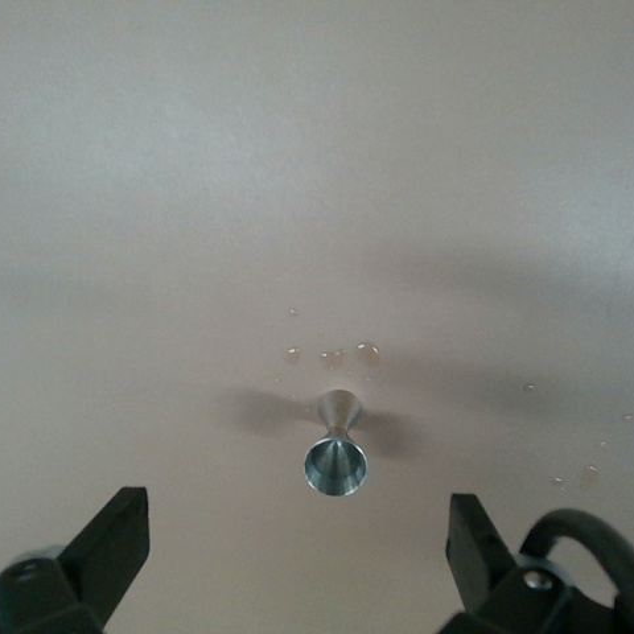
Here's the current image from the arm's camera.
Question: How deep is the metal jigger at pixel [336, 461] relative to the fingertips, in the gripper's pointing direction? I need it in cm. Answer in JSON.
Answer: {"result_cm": 22.5}

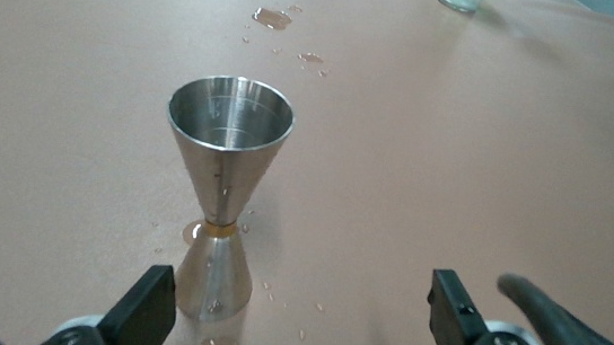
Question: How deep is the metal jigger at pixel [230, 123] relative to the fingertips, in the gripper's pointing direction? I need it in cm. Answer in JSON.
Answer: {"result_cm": 2.9}

